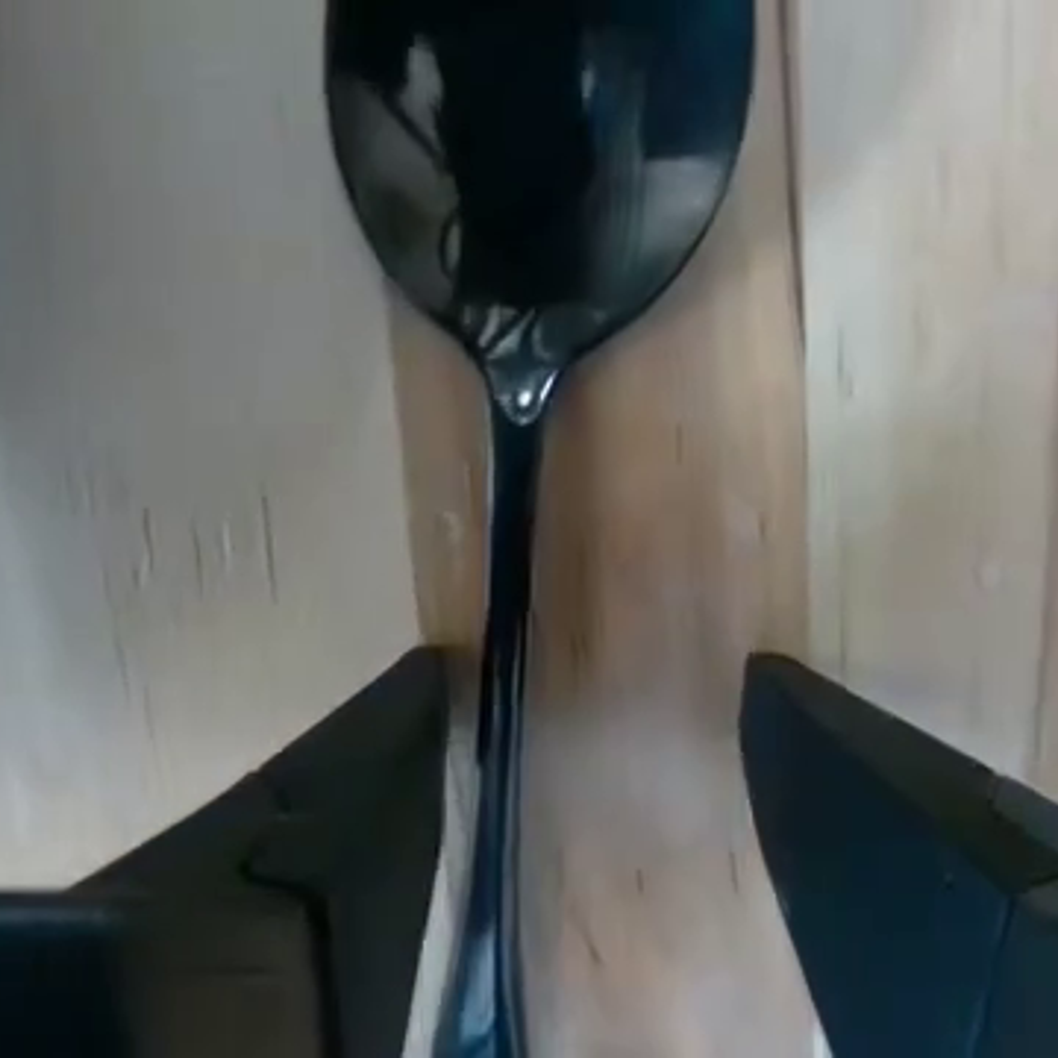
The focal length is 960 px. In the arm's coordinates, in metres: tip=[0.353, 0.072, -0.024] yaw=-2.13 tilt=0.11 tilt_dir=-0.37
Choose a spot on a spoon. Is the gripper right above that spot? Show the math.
Spoon: at (533, 116)
Going straight down, the gripper lands at: (612, 703)
Offset right in the image: about -0.008 m
Offset up in the image: about 0.060 m
Image right, in the arm's axes = (cos(yaw), sin(yaw)) = (cos(-2.13), sin(-2.13)) = (-0.531, -0.848)
Image up, in the arm's axes = (-sin(yaw), cos(yaw)) = (0.848, -0.531)
Move = offset right * image right + offset up * image up = -0.008 * (-0.531, -0.848) + 0.060 * (0.848, -0.531) = (0.055, -0.025) m
New position = tip + move = (0.353, 0.072) + (0.055, -0.025) = (0.408, 0.047) m
Distance to move = sqrt(0.055^2 + (-0.025)^2) = 0.060 m
Lined up (within 0.02 m)? 0.060 >= 0.02, so no
